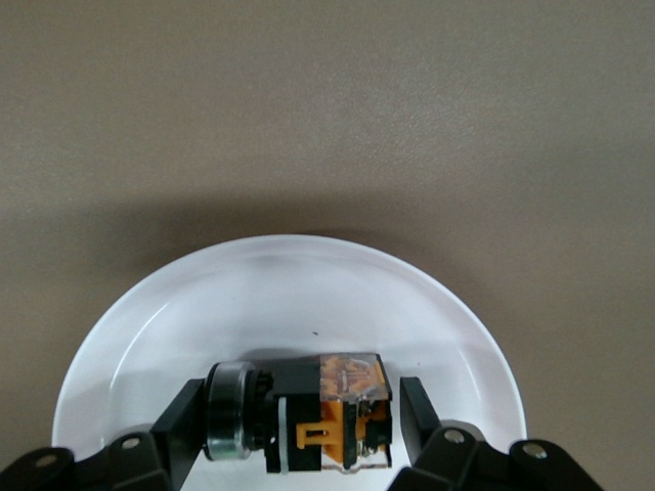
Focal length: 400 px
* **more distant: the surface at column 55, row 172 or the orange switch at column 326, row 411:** The surface at column 55, row 172
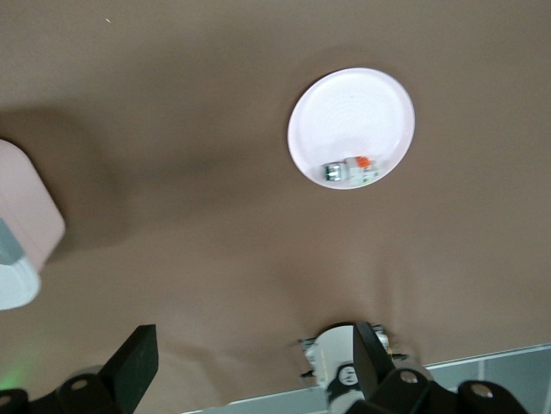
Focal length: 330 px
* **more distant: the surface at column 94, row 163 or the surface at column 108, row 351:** The surface at column 108, row 351
